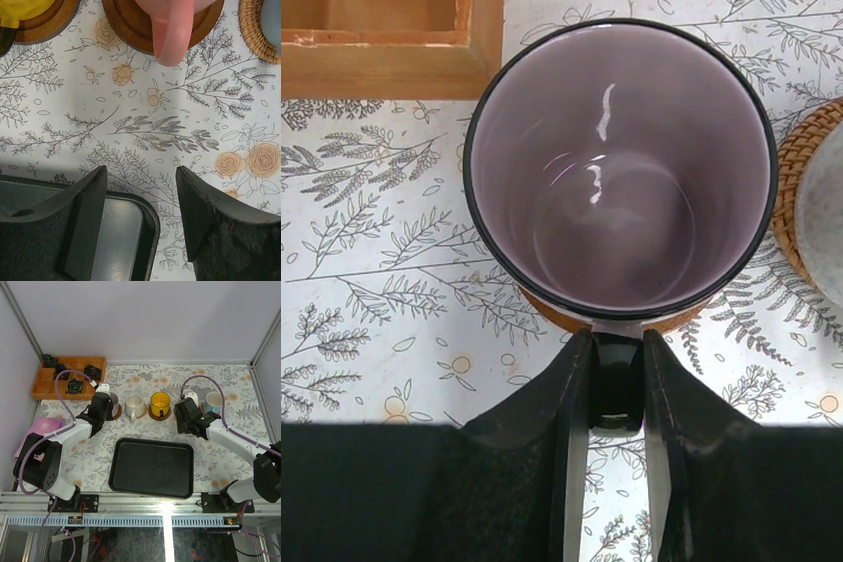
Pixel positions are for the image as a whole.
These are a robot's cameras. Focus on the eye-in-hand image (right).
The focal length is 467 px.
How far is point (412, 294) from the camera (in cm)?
22.3
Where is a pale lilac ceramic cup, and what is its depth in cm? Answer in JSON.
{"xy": [620, 168], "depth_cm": 18.0}
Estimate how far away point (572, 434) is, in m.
0.08
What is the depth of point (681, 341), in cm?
22.2
